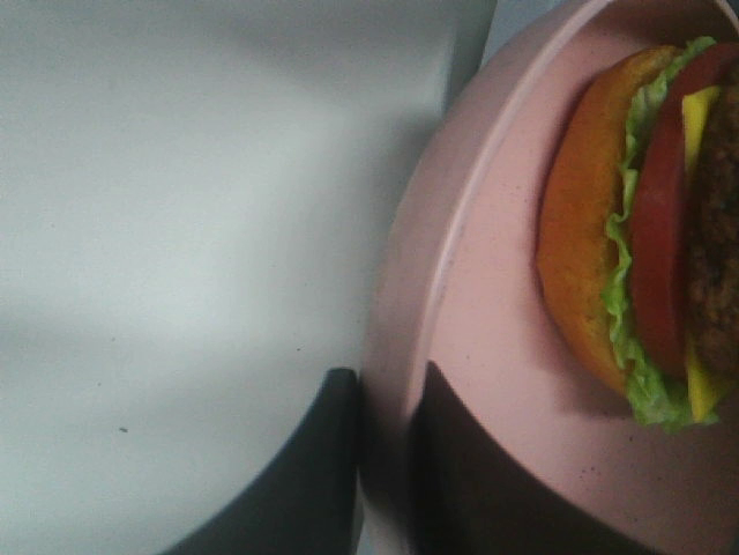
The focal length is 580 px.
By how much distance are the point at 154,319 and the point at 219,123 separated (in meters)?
0.06

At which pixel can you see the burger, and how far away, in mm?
(648,231), 129 mm

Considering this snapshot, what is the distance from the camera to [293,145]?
19.5 centimetres

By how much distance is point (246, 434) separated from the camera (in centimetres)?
19.4

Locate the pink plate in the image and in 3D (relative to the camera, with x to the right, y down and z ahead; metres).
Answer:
(484, 300), at (0.027, 0.010, 0.137)

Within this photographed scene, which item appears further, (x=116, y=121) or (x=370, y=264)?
(x=370, y=264)

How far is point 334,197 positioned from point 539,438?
0.10 metres

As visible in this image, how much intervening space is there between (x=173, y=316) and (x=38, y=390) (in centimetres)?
4.0

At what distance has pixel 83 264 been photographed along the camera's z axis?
161 mm

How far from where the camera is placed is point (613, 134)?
0.14m

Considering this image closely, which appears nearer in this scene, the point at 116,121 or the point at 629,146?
the point at 629,146

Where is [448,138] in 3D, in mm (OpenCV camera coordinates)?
(14, -21, 103)

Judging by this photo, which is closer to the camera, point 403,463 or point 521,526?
point 521,526

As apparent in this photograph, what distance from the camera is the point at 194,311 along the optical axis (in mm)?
181

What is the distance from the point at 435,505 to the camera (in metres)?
0.07

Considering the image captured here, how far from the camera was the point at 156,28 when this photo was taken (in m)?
0.17

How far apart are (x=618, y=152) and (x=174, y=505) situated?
0.16 meters

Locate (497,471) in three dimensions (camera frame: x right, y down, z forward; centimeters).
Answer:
(1.8, 3.0, 8.1)

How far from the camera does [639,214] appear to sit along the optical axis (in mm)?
131
